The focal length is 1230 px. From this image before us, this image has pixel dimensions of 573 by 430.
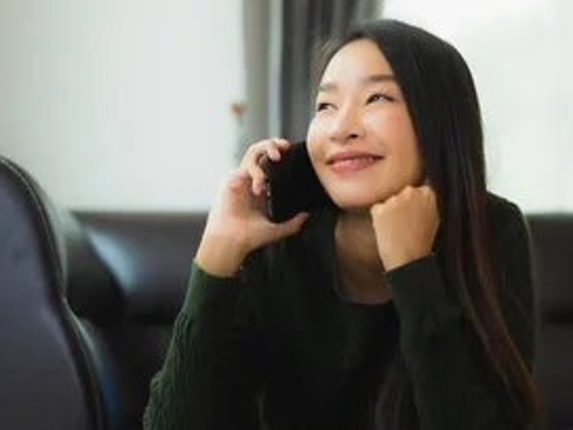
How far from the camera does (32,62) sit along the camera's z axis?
302cm

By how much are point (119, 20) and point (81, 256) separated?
1.28 meters

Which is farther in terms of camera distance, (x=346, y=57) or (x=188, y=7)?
(x=188, y=7)

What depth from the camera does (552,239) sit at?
2312 millimetres

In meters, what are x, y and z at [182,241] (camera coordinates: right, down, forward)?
(-0.19, 0.05, 2.26)

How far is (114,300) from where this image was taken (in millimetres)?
2127

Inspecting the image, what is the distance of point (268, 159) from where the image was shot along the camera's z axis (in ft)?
5.09

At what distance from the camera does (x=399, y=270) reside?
53.2 inches

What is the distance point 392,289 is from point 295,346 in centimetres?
20

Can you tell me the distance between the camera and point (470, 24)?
9.86 feet

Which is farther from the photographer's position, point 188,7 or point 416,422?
point 188,7

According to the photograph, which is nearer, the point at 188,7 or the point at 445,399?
the point at 445,399

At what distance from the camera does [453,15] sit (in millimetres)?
3008

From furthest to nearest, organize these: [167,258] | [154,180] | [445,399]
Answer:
[154,180] > [167,258] > [445,399]

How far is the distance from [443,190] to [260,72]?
5.09 feet

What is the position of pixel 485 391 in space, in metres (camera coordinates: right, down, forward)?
(0.22, 0.19, 1.34)

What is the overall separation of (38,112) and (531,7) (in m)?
1.22

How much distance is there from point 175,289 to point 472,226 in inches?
35.0

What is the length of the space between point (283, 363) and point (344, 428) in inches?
4.6

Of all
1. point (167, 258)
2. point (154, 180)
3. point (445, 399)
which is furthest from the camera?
point (154, 180)

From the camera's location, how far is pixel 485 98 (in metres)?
2.98

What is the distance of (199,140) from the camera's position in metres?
2.99

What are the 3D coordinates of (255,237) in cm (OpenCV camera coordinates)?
(-4, 3, 147)
